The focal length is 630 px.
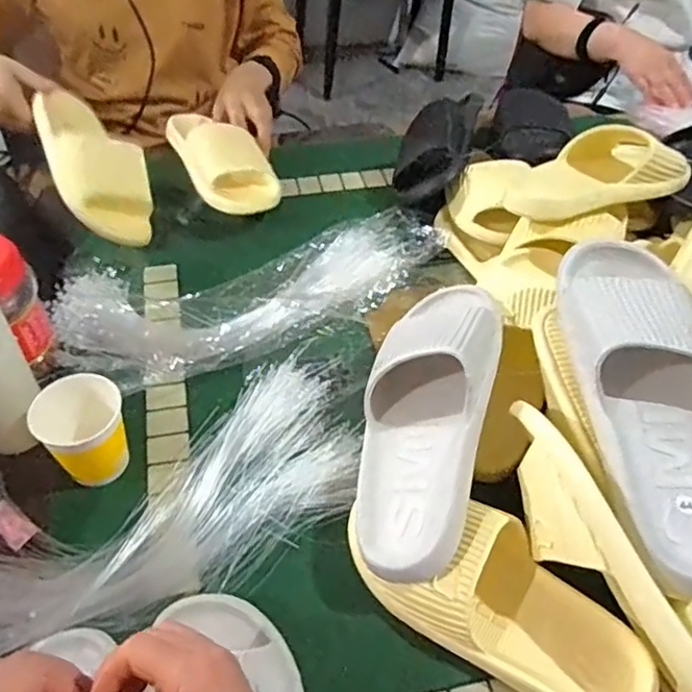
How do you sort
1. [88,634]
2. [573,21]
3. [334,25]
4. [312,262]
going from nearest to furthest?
[88,634]
[312,262]
[573,21]
[334,25]

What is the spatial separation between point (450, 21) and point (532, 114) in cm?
174.7

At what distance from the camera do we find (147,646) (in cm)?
37.0

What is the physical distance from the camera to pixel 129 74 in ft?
3.05

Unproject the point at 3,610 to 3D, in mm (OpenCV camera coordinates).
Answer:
(-259, 200, 476)

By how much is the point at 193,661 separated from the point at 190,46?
870mm

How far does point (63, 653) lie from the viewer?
1.481 ft

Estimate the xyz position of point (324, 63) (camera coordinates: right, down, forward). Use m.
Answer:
(-0.080, -1.065, 2.371)

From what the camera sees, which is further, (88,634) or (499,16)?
(499,16)

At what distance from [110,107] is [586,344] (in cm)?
80.2

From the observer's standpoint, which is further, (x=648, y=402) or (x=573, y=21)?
(x=573, y=21)

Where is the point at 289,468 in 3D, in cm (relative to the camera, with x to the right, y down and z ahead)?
(-5.1, 11.0, 56.3)

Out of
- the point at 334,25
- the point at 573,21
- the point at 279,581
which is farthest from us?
the point at 334,25

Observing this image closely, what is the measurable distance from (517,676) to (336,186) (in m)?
0.65

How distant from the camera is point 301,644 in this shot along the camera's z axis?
0.48m

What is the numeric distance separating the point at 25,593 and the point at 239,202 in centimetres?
47.5

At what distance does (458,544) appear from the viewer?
467mm

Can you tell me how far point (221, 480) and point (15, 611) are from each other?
17.9 cm

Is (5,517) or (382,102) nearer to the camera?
(5,517)

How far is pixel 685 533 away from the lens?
0.46 meters

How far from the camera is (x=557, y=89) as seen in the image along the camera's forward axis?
128.3cm

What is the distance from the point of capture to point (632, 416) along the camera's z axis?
1.613 ft

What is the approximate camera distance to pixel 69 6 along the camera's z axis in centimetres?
90.1
